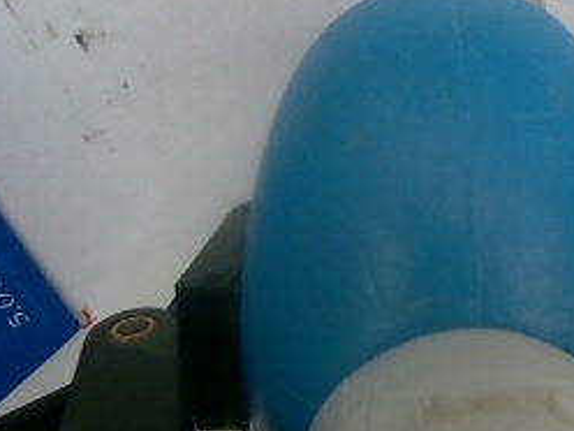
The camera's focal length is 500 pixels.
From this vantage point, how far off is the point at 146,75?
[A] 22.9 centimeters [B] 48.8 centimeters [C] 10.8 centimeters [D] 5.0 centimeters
A
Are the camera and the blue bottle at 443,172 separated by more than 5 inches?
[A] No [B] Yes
A
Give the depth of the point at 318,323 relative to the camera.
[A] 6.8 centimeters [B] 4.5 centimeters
A
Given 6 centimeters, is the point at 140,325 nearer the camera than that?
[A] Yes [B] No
B
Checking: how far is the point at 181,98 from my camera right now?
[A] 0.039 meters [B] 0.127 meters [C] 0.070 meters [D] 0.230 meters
D
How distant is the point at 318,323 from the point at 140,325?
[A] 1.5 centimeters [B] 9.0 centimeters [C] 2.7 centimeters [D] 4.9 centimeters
C
